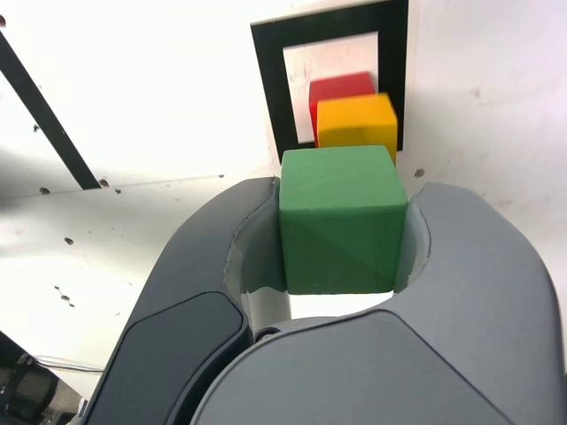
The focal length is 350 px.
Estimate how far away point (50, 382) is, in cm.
129.2
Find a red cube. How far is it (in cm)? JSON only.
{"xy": [355, 84], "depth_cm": 22.3}
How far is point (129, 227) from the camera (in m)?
0.347
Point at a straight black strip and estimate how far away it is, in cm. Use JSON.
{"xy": [16, 66], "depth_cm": 25.0}
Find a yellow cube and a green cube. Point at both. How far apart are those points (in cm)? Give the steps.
Yellow cube: at (361, 119), depth ≈ 17.7 cm
Green cube: at (353, 230), depth ≈ 10.4 cm
Gap in the image plane ≈ 5.7 cm
Depth gap = 17.7 − 10.4 = 7.3 cm
Straight-line distance = √(gap in the image plane² + depth gap²) = √(5.7² + 7.3²) = 9.3 cm
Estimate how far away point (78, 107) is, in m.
0.267
